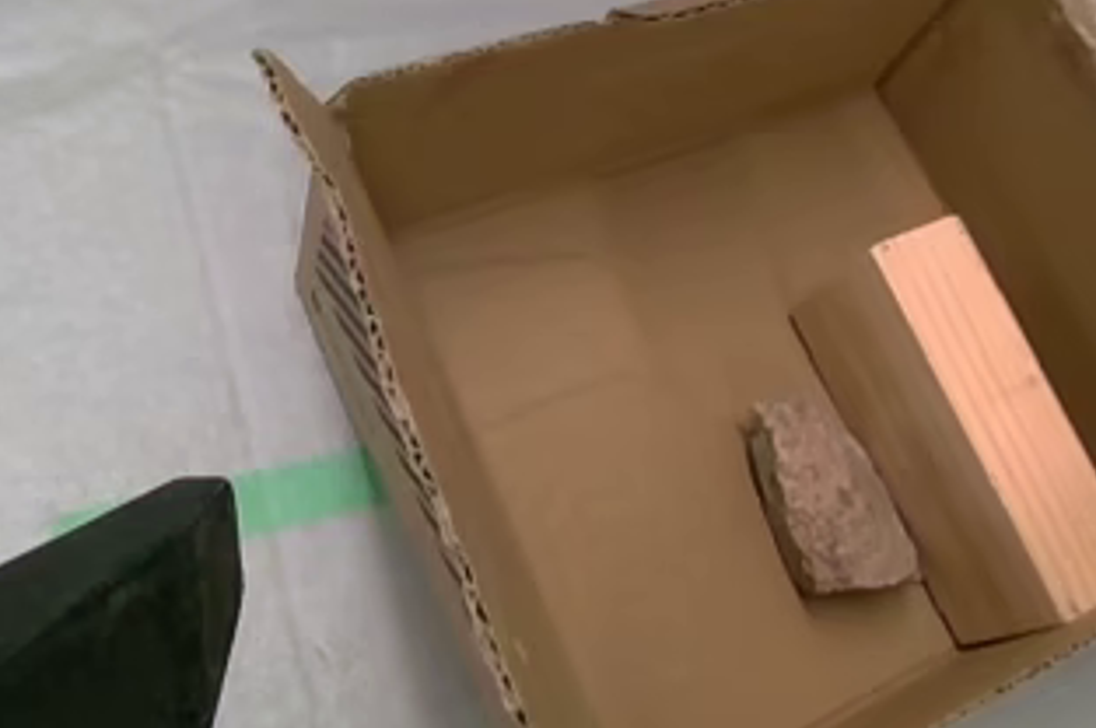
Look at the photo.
A grasp on the rock at (845,544) requires a jaw opening of about 3.6 centimeters.
Along the camera's viewing axis, the wooden block at (915,337) is 40.2 centimeters out.
Lengthwise, the rock at (845,544) comes in at around 6.2 centimeters.
